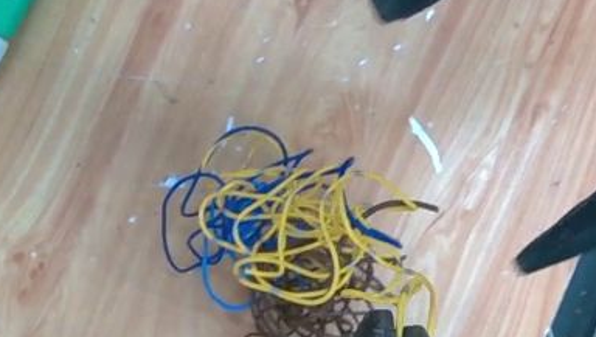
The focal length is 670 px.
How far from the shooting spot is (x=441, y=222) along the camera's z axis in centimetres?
36.9

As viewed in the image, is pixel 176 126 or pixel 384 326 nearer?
pixel 384 326

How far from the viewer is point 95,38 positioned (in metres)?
0.370

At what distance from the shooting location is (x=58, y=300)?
0.358 meters

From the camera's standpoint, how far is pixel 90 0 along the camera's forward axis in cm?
37.1

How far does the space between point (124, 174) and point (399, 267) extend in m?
0.152

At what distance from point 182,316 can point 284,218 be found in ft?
0.257

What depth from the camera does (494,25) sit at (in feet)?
1.245

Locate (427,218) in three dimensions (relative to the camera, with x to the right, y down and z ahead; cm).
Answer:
(7.3, 2.8, 36.9)

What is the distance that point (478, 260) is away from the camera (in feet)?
1.208

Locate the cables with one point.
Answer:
(297, 260)

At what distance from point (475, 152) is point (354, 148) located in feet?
0.226

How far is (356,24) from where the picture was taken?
376 millimetres

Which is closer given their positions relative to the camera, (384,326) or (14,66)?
(384,326)

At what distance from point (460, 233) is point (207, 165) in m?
0.143

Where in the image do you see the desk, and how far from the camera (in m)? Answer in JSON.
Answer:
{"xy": [539, 103], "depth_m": 0.377}

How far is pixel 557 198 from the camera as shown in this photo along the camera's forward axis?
0.373m

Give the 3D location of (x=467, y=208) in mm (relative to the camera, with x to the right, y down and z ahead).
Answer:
(96, 23, 370)
